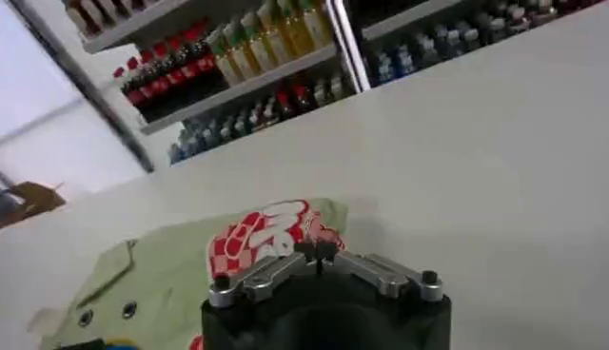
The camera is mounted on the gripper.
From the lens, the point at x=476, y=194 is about 0.24 metres away.
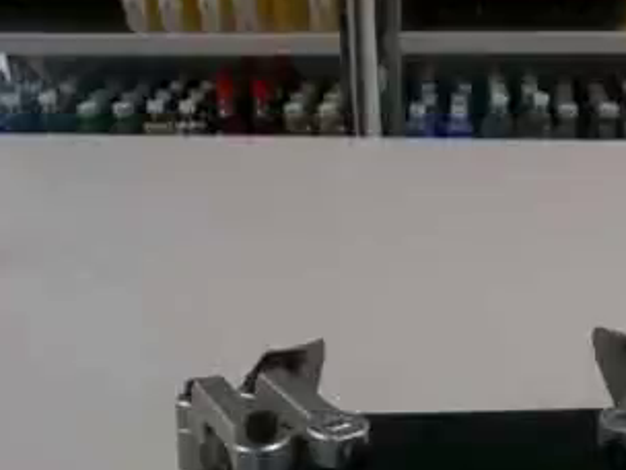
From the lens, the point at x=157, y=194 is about 0.58 metres away.
